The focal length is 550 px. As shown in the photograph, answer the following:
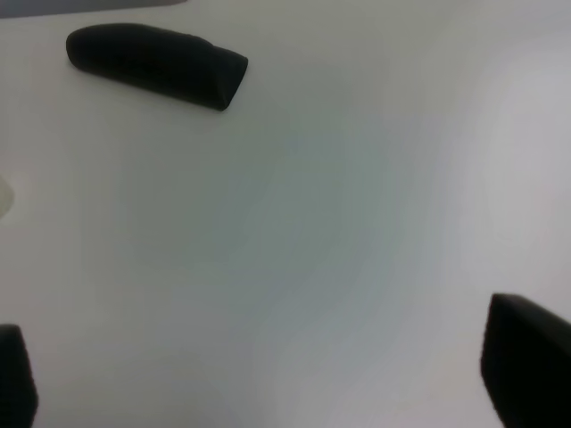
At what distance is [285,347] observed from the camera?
392 mm

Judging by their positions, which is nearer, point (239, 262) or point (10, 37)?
point (239, 262)

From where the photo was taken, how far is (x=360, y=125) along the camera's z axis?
0.508 m

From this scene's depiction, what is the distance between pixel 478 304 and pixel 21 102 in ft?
1.539

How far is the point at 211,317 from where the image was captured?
0.409m

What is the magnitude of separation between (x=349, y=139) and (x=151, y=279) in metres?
0.214

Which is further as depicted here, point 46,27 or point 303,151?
point 46,27

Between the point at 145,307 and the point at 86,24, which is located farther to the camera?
the point at 86,24

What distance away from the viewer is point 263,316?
0.406 meters

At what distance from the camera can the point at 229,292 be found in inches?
16.50

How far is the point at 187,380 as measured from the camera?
38.3 centimetres

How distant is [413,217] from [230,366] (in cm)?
18.8

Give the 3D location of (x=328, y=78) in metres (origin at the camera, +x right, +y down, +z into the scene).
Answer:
(0.038, -0.147, 0.547)

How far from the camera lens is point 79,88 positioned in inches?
22.03

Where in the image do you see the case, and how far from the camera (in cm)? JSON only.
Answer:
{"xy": [157, 63], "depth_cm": 52.2}

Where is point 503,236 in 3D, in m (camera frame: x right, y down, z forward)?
(0.167, 0.009, 0.433)

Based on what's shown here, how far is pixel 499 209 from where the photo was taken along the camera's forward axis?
44.7 cm

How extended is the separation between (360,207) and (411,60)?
0.626ft
